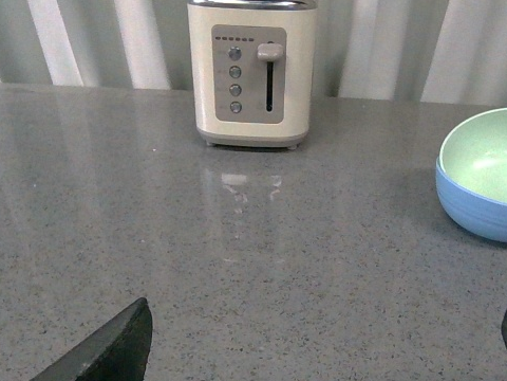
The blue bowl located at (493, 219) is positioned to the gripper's right.
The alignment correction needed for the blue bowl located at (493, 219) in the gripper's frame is 16.7cm right and 10.2cm down.
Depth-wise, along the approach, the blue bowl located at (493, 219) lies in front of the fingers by 22.8cm.
